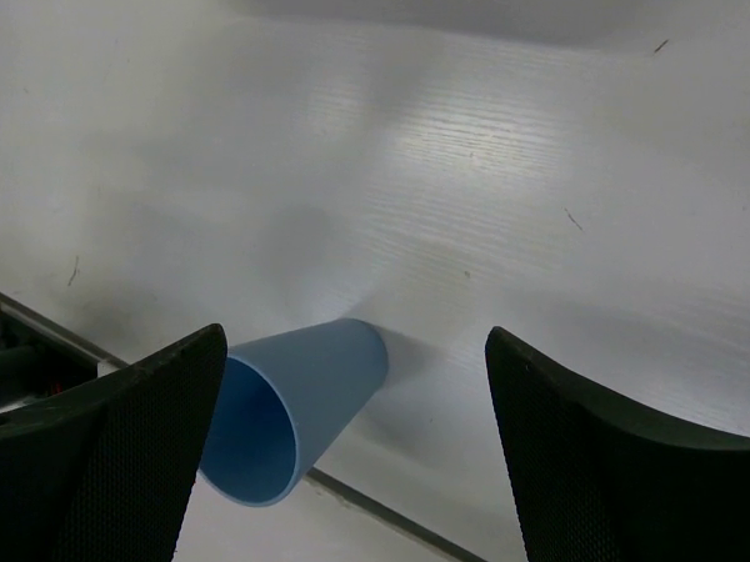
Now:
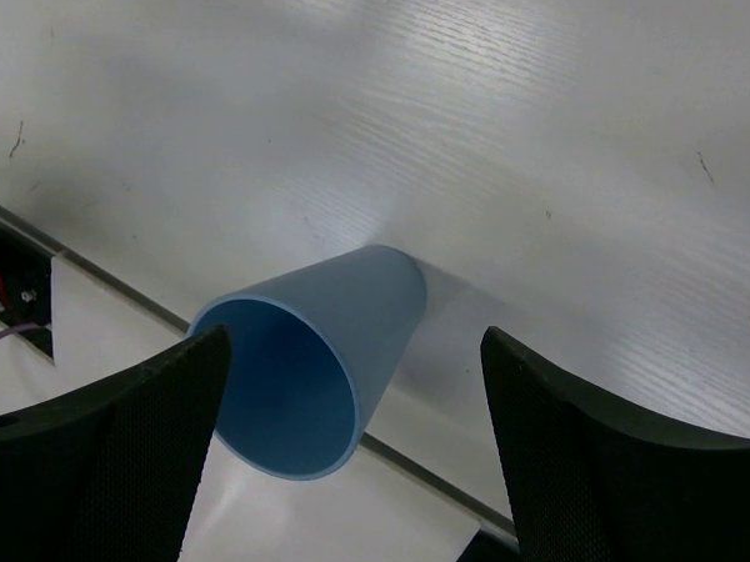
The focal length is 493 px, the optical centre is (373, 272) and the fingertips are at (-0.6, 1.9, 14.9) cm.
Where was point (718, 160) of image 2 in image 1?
[581, 213]
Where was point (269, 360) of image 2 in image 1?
[250, 419]
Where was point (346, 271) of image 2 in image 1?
[315, 338]
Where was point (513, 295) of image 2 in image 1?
[454, 346]
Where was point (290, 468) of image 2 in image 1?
[254, 498]
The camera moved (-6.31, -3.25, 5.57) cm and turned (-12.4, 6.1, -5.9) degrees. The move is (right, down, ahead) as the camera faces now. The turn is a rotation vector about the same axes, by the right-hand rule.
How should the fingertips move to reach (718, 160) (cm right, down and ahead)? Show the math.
In image 1: (581, 213)
Lens distortion: small
Without the rotation = (581, 213) rotated by (12.4, -6.1, 5.9) degrees = (540, 125)
Shift in x = 540 - 718 = -178 px
Pixels from centre = 540 - 373 = 167 px
Depth = (focal length * move right - pixels from centre * move ahead) / shift = (493 * (-6.31) - 167 * 5.57) / (-178) = (-3110.83 - 930.19) / (-178) = -4041.02 / (-178) = 22.7 cm
Right of the camera: about 16.1 cm
Down from the camera: about -5.2 cm
Offset = (right, down, depth) - fingertips = (16.1, -5.2, 22.7) - (-0.6, 1.9, 14.9) = (16.7, -7.1, 7.8) cm
Between the fingers? no
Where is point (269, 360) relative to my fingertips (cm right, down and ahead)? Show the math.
In image 1: (250, 419)
Lens distortion: small
Without the rotation = (250, 419) rotated by (12.4, -6.1, 5.9) degrees = (189, 295)
Shift in x = 189 - 269 = -80 px
Pixels from centre = 189 - 373 = -184 px
Depth = (focal length * move right - pixels from centre * move ahead) / shift = (493 * (-6.31) - (-184) * 5.57) / (-80) = (-3110.83 - (-1024.88)) / (-80) = -2085.95 / (-80) = 26.1 cm
Right of the camera = (x - centre x) * depth / focal length = (269 - 373) * 26.1 / 493 = -5.5 cm
Down from the camera = (y - centre y) * depth / focal length = (360 - 272) * 26.1 / 493 = 4.7 cm
Offset = (right, down, depth) - fingertips = (-5.5, 4.7, 26.1) - (-0.6, 1.9, 14.9) = (-4.9, 2.8, 11.2) cm
Between the fingers? no
